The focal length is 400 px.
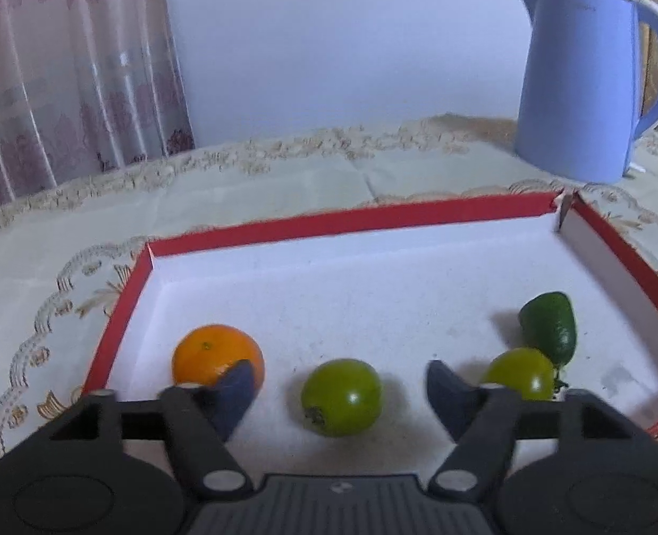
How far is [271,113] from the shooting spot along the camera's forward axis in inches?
42.12

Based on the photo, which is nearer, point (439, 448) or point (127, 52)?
point (439, 448)

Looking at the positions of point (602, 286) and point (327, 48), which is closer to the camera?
point (602, 286)

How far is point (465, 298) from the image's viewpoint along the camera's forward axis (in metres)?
0.228

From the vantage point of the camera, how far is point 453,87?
0.917 m

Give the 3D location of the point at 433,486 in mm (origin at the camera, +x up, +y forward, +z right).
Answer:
(-38, 59, 18)

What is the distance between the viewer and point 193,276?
0.262m

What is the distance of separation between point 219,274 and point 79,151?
78.3 centimetres

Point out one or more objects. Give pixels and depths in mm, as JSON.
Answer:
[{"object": "green fruit", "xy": [342, 398], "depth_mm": 153}, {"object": "red tray", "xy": [633, 274], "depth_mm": 197}]

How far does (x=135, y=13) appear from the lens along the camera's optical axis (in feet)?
2.848

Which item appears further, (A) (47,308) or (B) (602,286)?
(A) (47,308)

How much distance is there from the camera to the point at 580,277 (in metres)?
0.233

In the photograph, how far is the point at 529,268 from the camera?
245 millimetres

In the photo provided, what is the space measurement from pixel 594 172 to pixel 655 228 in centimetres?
10.7

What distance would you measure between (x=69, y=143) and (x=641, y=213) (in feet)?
3.442

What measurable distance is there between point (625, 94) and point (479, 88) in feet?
2.135

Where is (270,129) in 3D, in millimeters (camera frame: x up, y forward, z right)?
(400, 1098, -172)

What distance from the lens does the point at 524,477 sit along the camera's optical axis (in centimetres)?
5.5
